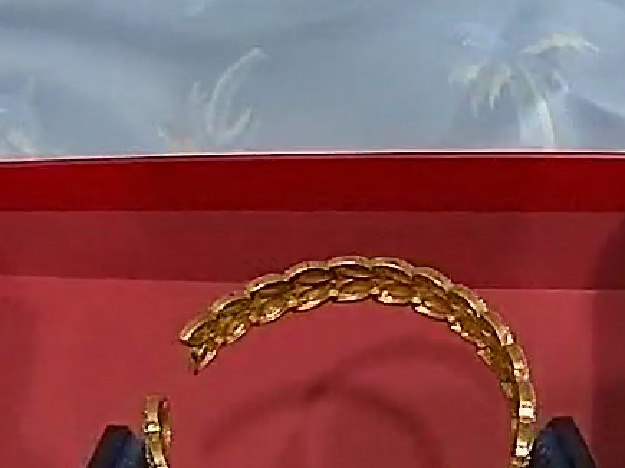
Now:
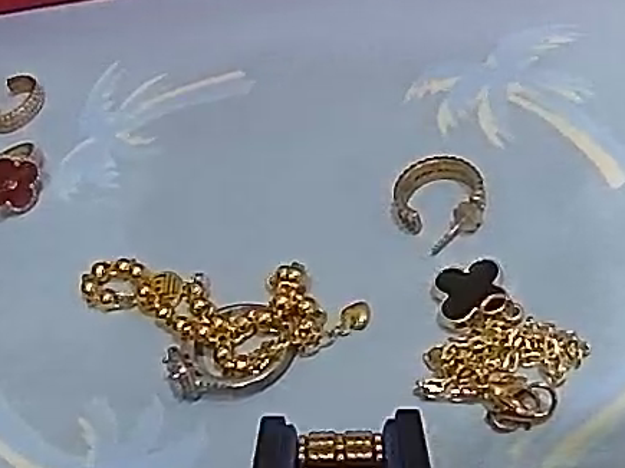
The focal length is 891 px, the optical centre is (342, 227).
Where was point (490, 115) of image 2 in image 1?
out of view
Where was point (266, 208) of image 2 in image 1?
out of view
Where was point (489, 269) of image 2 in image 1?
out of view
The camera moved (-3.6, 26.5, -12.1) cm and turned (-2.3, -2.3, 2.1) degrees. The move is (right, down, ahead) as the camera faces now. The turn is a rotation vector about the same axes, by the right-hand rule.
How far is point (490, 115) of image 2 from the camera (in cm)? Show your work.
In image 1: out of view, so can't triangulate
Depth ≈ 18.3 cm
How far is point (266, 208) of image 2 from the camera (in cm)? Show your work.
In image 1: out of view, so can't triangulate
Depth ≈ 18.1 cm
